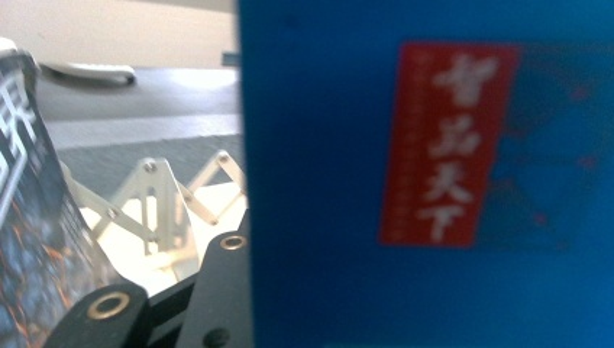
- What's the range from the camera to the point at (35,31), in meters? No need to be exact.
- It's roughly 1.07 meters from the lens.
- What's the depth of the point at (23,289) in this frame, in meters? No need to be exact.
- Looks like 0.16 meters.
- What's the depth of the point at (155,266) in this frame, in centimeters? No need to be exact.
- About 36 centimeters.
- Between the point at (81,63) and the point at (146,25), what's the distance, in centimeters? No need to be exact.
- They're about 29 centimeters apart.
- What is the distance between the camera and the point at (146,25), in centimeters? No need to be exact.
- 122 centimeters or so.
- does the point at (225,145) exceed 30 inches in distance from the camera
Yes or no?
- yes
